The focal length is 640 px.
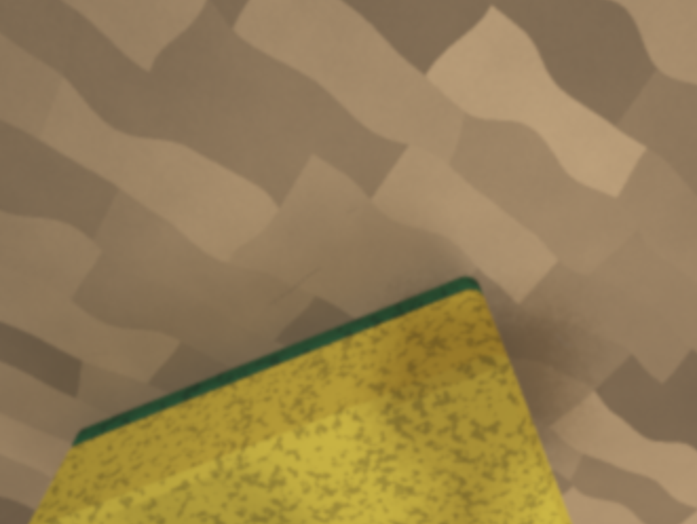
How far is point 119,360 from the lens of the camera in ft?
0.519

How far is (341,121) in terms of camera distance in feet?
0.442

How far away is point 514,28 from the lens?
12.7cm

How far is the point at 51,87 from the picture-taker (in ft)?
0.436

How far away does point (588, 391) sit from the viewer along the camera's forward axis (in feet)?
0.534

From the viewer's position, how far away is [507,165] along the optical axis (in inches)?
5.44

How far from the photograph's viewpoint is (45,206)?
142 mm

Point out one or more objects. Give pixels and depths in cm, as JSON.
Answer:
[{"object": "sponge", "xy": [315, 491], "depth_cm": 12.8}]

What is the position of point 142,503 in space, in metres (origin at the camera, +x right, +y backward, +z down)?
(-0.042, -0.129, 0.050)

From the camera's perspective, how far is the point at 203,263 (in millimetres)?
148
